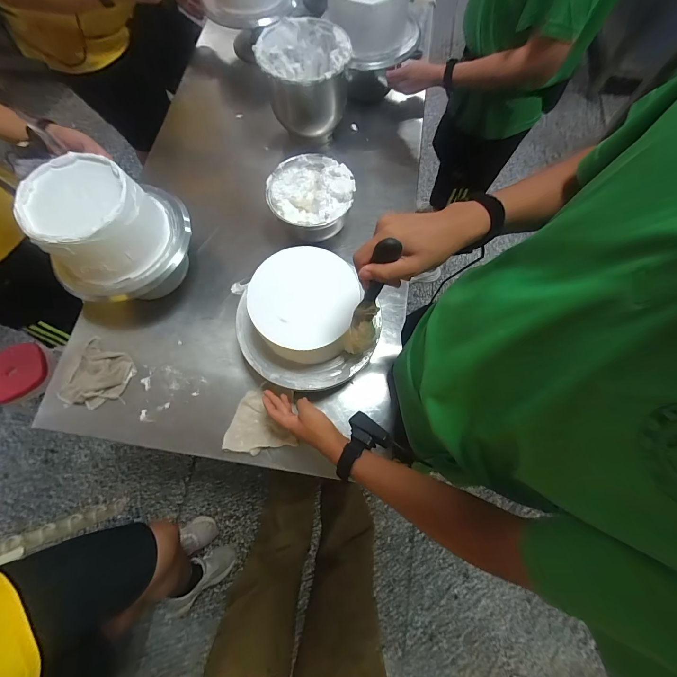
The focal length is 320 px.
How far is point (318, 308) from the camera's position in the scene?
0.542 metres

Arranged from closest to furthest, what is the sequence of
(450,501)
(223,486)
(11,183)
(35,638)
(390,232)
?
(390,232), (450,501), (35,638), (11,183), (223,486)

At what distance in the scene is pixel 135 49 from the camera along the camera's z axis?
1007 millimetres

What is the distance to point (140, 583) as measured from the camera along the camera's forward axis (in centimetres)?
71.4

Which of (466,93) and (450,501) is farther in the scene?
(466,93)

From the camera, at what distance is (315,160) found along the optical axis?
763 millimetres

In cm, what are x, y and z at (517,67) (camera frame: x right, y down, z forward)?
(40.4, -61.2, 71.6)

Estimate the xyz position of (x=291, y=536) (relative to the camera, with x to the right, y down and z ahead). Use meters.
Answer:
(-0.129, 0.547, 0.874)

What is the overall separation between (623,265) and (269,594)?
0.881 m

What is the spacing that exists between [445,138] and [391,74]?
1.109 ft

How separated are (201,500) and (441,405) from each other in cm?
128.9

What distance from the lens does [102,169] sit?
1.904 feet

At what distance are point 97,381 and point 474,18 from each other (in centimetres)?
126.6

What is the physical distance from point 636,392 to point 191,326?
77.3 centimetres

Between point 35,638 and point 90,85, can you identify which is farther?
point 90,85

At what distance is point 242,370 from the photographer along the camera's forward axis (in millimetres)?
716

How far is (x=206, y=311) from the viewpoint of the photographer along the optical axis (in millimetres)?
773

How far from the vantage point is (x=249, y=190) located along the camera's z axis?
1.078 meters

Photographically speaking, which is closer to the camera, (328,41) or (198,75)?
(328,41)

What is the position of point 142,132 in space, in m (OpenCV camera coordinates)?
(-0.785, -0.824, 1.266)

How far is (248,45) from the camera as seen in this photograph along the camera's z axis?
964mm

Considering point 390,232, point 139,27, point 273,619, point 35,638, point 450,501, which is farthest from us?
point 139,27

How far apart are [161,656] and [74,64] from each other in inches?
77.97
